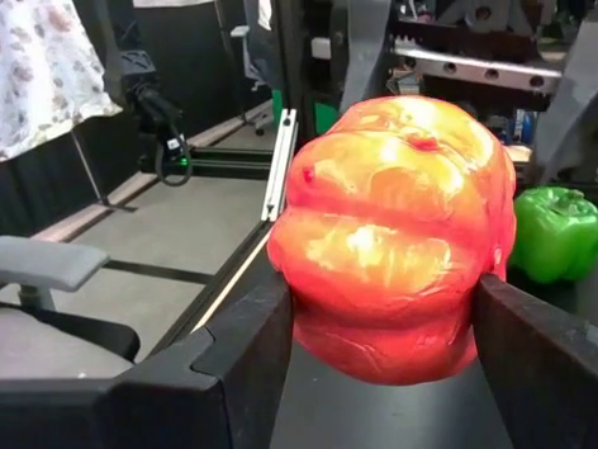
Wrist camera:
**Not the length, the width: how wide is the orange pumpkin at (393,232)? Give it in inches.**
2.4

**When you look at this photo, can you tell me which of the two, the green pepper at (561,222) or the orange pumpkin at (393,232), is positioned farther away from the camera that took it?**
green pepper

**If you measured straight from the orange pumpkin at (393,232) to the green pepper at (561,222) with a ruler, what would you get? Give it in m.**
0.298

